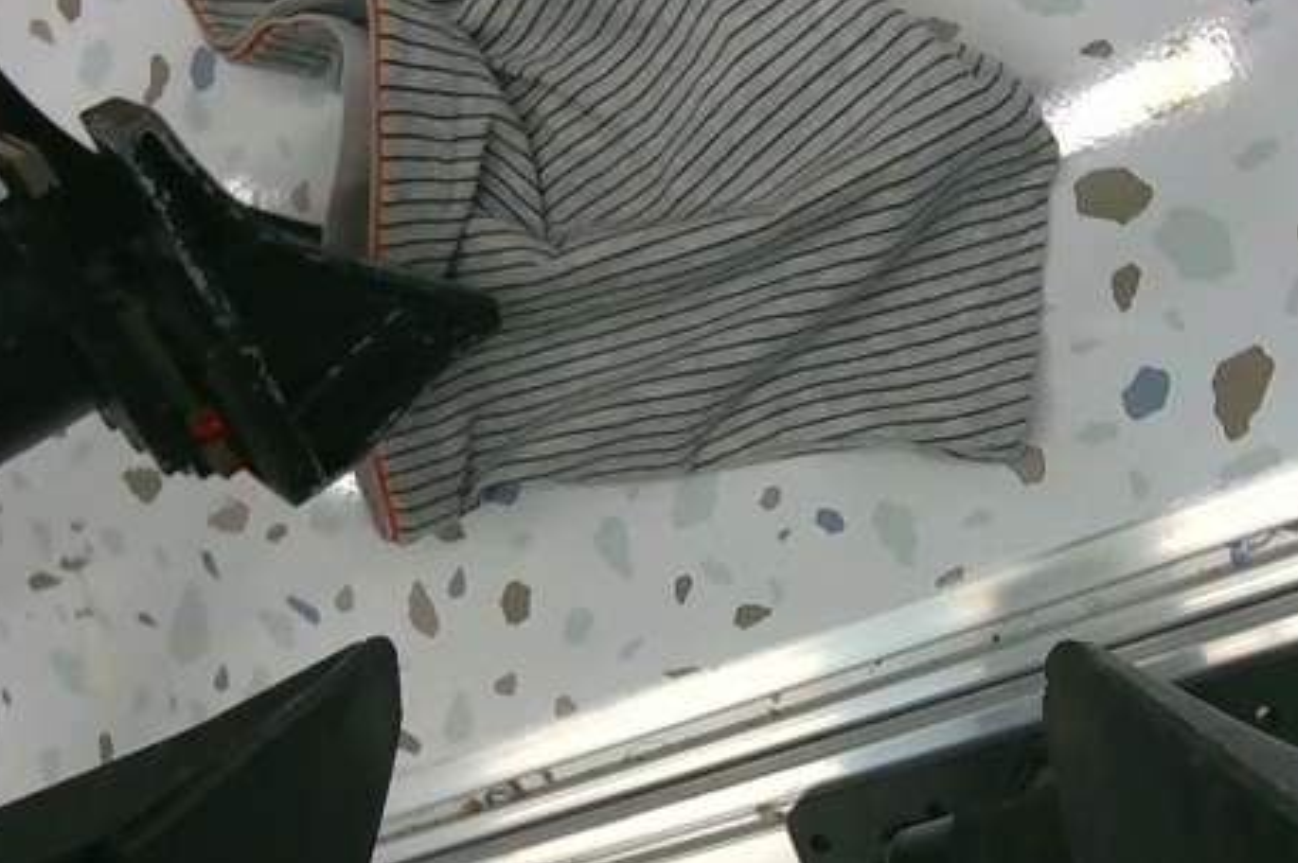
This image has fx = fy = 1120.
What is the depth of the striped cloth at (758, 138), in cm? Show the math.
True size ≈ 20.3 cm
Edge pixels: (343, 188), (1034, 106)
Apparent size = √((1034 − 343)² + (188 − 106)²) = 696 px
Depth = focal length × true size / apparent size = 1120 × 20.3 / 696 = 32.7 cm
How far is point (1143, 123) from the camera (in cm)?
31.7
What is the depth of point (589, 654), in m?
0.395
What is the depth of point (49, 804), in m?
0.090
